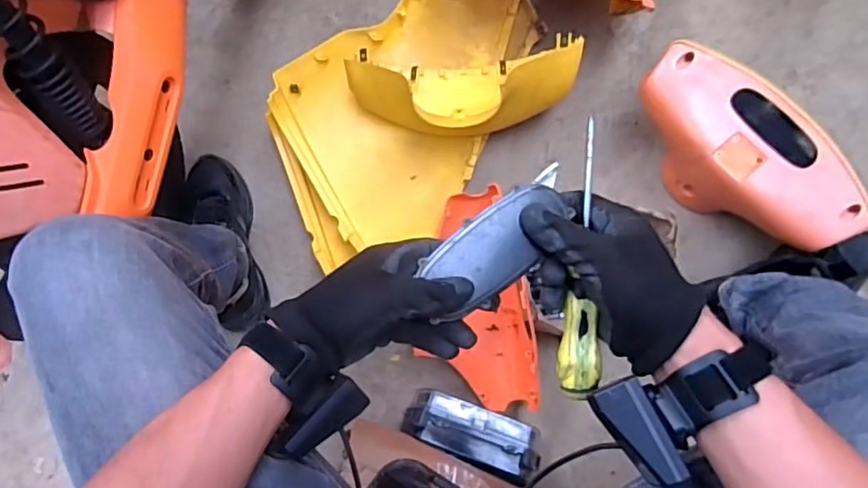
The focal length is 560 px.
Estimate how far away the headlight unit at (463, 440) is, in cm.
77.2
